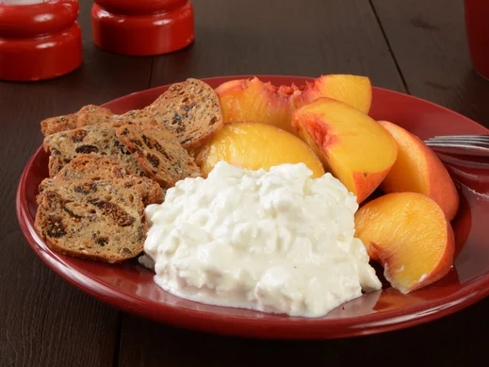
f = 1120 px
### Distance of the cottage cheese from camera < 38 in?
A: No B: Yes
B

### Does the camera see the peach slice seen at (287, 97) at a greater distance than point (61, 232)?
A: No B: Yes
B

### The raisin toast slice seen at (95, 119) — depth?
A: 36 in B: 21 in
B

### How far would I have to move to get from the cottage cheese seen at (260, 241) to the raisin toast slice seen at (95, 119) in a straight line?
A: 5 in B: 8 in
A

### Is it point (77, 164) or point (138, 73) that's farther from the camera?
A: point (138, 73) B: point (77, 164)
A

### how about point (78, 141), is it farther than 8.7 in from the camera
A: No B: Yes
B

### What distance separates the peach slice seen at (287, 97) from point (61, 232)?
A: 6 in B: 3 in C: 1 in
A

